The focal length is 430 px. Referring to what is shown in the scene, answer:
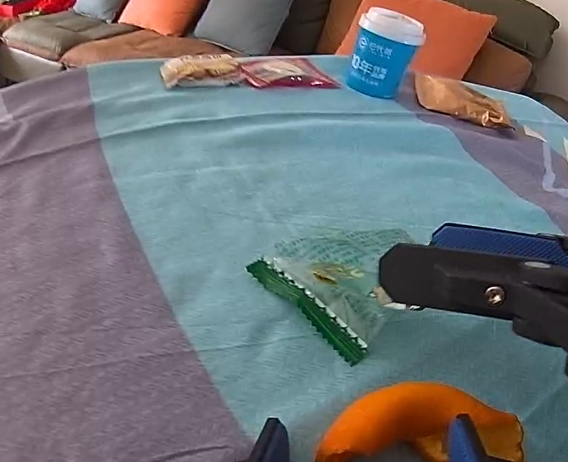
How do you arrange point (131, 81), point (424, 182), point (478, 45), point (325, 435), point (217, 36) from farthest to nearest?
point (217, 36)
point (478, 45)
point (131, 81)
point (424, 182)
point (325, 435)

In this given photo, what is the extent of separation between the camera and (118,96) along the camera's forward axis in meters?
0.291

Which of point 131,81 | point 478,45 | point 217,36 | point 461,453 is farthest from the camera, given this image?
point 217,36

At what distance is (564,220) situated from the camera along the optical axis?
27.5cm

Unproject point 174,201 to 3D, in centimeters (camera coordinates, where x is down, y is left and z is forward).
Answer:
(-1.6, 5.4, 20.8)

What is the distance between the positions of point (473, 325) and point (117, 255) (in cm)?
15.9

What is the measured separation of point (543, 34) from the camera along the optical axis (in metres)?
1.144

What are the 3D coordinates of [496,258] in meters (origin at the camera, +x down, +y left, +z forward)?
(0.006, -0.059, 0.111)

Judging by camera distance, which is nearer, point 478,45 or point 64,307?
point 64,307

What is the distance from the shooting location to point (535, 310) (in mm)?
91

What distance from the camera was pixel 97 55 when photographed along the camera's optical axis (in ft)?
4.358

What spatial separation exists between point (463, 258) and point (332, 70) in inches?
12.93

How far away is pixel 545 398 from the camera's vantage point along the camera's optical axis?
0.148 meters

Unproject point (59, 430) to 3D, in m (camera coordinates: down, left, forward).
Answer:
(0.057, 0.074, 0.112)

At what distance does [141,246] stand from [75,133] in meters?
0.121

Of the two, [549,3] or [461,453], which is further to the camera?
[549,3]

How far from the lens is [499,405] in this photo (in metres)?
0.143

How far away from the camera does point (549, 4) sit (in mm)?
1193

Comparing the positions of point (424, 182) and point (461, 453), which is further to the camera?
point (424, 182)

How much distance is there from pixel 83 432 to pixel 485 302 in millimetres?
127

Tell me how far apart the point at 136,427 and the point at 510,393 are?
0.143 m

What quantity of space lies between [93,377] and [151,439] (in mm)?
31

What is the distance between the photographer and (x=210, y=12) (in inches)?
58.23
